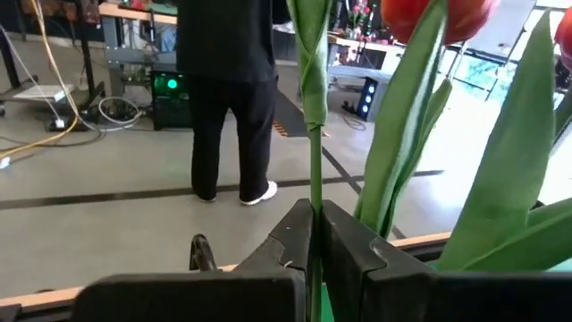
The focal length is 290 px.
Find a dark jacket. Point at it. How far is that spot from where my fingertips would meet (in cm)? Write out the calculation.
Where the fingertips would meet: pixel (315, 214), depth ≈ 11.0 cm
Dark jacket: pixel (225, 52), depth ≈ 116.6 cm
Ahead = object depth − fingertip depth = 116.6 − 11.0 = 105.6 cm
Right of the fingertips ≈ -26.6 cm
Down from the fingertips ≈ -46.9 cm
Straight-line distance = √(ahead² + right² + down²) = √(105.6² + (-26.6)² + (-46.9)²) = 118.6 cm
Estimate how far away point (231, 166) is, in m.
2.15
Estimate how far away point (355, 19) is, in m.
3.17
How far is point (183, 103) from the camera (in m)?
2.44
